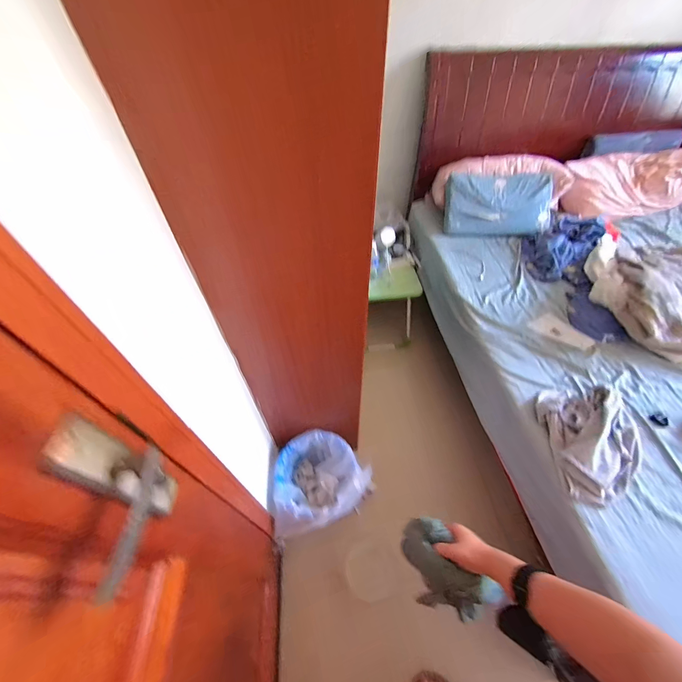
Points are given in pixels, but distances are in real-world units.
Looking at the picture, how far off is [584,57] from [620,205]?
779 millimetres

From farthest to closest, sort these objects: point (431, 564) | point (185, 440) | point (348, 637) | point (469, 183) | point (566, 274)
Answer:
point (469, 183) > point (566, 274) > point (348, 637) > point (431, 564) > point (185, 440)

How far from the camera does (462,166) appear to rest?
1.548 meters

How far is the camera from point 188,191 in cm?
46.0

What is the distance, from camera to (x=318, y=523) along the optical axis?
2.928 feet

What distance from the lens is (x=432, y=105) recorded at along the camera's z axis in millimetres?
1523

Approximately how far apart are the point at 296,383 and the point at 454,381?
38.04 inches

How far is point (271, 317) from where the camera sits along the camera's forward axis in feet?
2.258

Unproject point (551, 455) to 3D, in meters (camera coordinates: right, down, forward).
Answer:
(0.558, 0.303, 0.799)

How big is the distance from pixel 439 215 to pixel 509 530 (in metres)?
1.444

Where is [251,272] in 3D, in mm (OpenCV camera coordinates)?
(-175, -134, 586)

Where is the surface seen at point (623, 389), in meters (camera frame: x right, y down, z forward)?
(0.890, 0.152, 0.948)

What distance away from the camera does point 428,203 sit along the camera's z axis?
5.728 ft

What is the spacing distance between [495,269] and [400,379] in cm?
73.4

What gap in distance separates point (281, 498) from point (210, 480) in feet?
1.734

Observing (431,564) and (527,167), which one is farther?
(527,167)

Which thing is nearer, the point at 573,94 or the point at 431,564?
the point at 431,564

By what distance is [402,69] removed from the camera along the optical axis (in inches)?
59.76

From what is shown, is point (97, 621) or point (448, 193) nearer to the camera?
point (97, 621)

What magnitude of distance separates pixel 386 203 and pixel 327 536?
1650 millimetres

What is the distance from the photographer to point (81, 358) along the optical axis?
265mm

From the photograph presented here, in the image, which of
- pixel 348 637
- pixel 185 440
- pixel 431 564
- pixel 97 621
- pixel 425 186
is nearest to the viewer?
pixel 97 621

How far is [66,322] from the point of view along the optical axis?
0.823 ft
